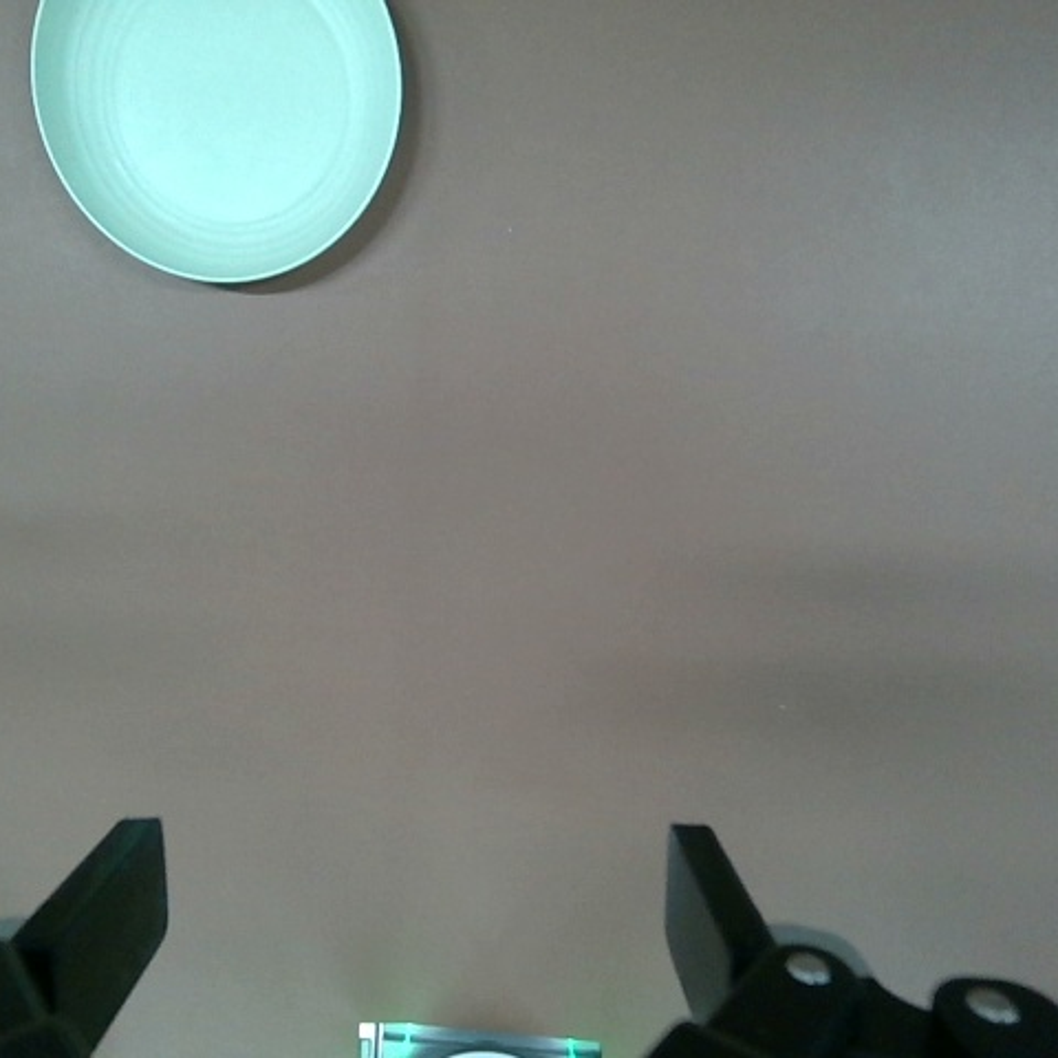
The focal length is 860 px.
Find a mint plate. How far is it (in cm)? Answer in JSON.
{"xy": [217, 133], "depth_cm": 53.7}
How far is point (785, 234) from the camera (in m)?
0.53
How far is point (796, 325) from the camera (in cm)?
54.5
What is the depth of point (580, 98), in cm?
52.4
